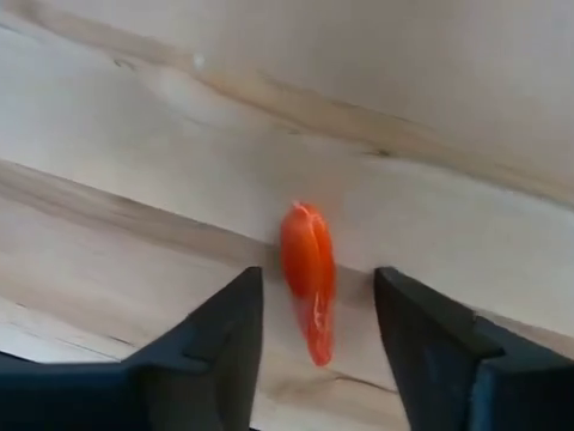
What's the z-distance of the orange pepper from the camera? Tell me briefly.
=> The orange pepper has a depth from the camera of 10.1 centimetres.
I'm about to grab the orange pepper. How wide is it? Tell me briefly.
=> The width across the orange pepper works out to 1.2 centimetres.
